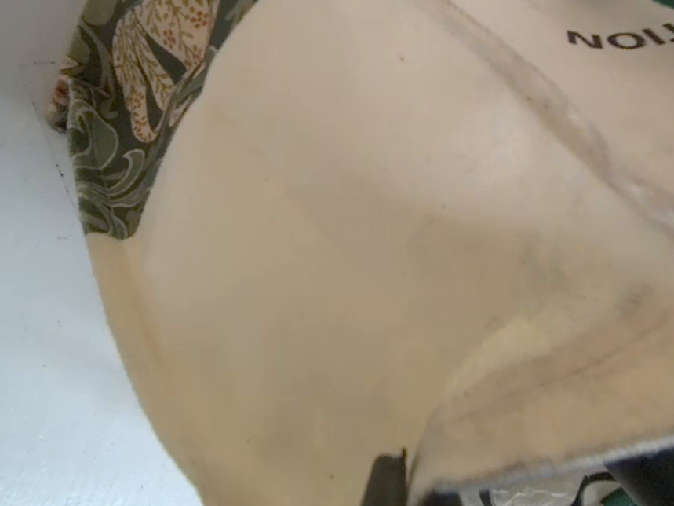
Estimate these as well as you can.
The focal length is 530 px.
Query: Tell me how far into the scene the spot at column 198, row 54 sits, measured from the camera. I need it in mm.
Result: 184 mm
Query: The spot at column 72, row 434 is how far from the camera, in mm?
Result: 230 mm
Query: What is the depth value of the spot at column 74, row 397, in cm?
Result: 22.9 cm
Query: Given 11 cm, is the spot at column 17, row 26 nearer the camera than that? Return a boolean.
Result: false
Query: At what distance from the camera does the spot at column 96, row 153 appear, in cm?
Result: 21.0 cm
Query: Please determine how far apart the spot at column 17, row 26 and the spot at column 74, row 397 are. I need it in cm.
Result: 13.3 cm
